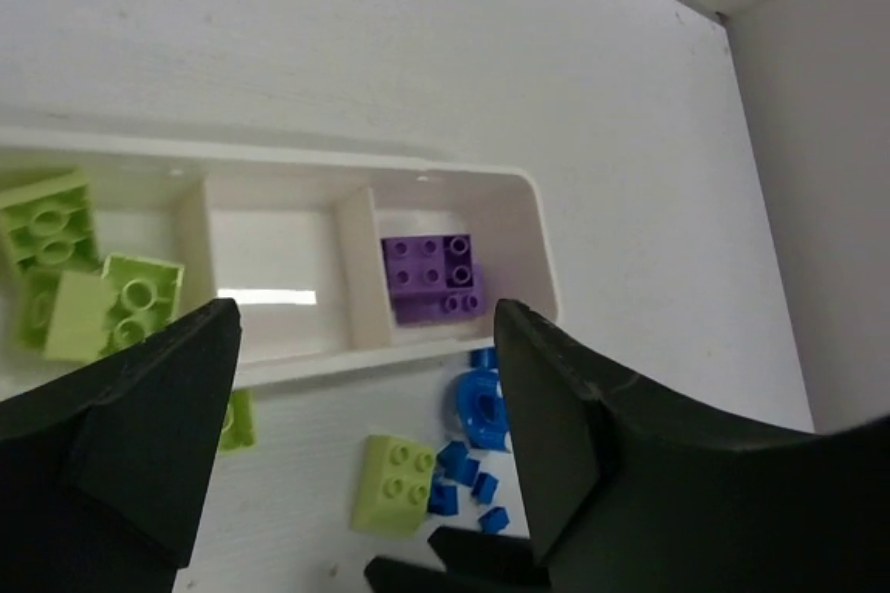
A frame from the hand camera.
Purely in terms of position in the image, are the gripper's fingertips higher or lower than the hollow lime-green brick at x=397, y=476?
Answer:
Higher.
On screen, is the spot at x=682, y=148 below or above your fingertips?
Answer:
Above.
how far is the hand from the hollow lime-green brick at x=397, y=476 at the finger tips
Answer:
0.185 m.
